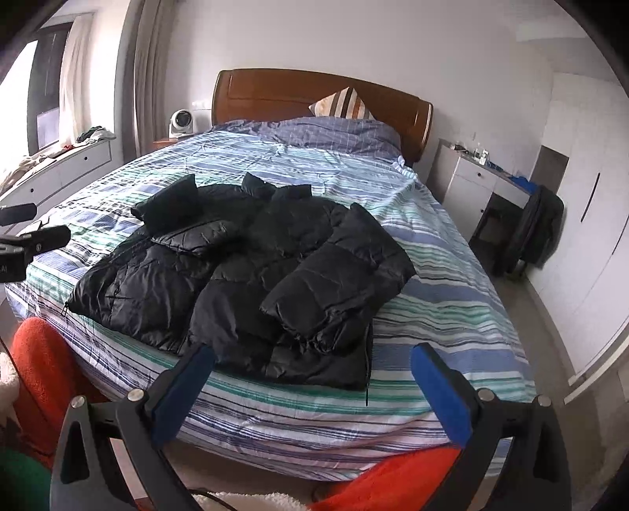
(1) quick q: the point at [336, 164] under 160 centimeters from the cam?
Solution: yes
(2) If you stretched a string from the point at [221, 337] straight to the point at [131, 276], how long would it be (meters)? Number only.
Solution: 0.196
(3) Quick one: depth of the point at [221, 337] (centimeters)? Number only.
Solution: 27.1
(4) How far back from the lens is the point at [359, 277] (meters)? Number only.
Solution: 0.336
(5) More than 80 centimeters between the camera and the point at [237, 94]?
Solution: yes
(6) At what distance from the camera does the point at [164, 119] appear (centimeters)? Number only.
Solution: 190.5
